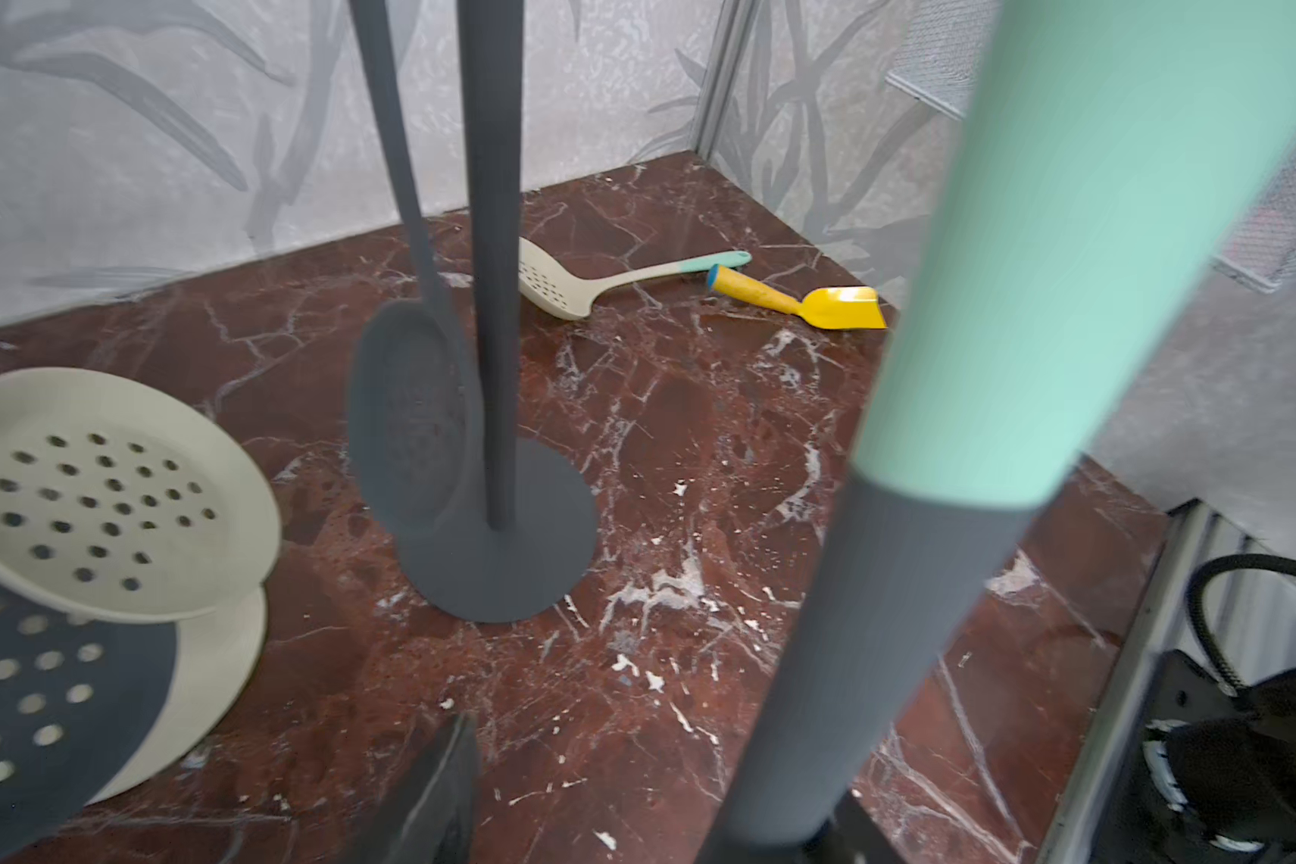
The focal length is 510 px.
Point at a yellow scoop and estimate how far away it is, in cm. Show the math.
Position in the image: (837, 307)
Edges: (711, 289), (881, 313)
Span in the image = sqrt((881 - 711)^2 + (313 - 289)^2) = 172 px
Physical span ≈ 19.6 cm
Distance = focal length * physical span / span in the image = 510 * 19.6 / 172 = 58.1 cm
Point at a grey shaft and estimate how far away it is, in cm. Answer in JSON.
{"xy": [484, 96], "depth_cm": 15.7}
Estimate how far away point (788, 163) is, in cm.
71.8
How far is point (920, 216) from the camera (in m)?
0.621
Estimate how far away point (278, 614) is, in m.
0.309
